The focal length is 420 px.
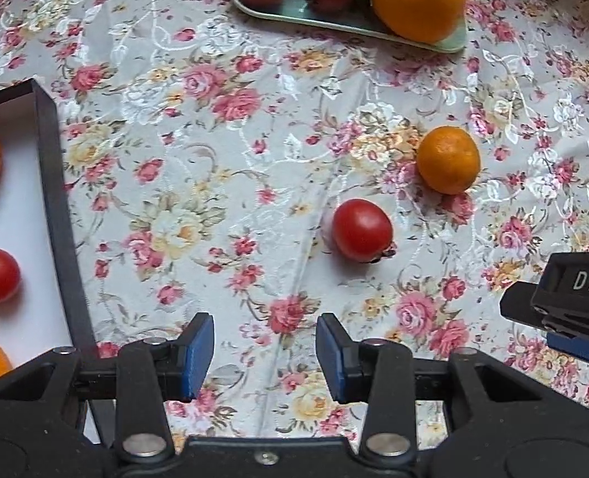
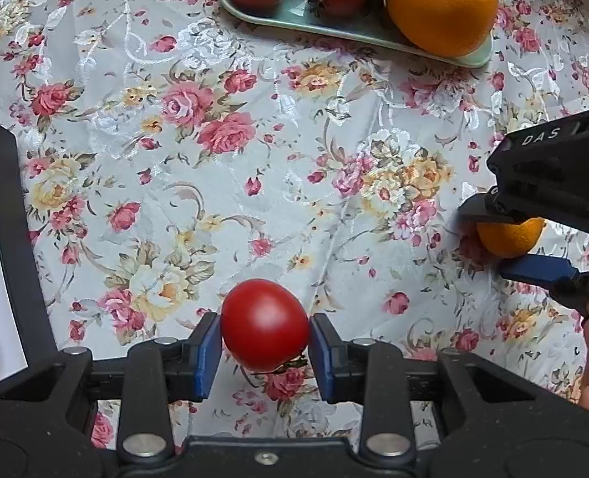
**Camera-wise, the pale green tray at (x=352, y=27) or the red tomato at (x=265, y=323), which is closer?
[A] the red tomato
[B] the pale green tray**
A

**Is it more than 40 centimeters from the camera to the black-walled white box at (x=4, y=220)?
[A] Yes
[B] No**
B

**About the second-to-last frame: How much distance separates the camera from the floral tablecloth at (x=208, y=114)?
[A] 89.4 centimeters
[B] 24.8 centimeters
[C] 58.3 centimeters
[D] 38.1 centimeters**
B

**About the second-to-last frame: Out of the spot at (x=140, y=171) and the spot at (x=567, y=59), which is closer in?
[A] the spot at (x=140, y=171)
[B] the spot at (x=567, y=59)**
A

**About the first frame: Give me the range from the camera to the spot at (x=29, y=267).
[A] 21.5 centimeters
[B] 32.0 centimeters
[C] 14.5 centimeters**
A

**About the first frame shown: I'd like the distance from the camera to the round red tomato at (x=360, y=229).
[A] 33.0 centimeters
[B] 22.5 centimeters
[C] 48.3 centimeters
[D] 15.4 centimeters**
B

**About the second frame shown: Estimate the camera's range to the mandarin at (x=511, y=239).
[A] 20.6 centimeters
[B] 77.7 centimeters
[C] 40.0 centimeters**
A

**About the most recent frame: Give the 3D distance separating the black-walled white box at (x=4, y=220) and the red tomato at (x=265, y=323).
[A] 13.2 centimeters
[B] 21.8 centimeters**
A

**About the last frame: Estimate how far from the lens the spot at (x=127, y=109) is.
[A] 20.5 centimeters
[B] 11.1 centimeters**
A

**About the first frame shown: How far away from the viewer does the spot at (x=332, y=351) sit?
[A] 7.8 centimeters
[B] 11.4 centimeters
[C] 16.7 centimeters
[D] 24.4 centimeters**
B

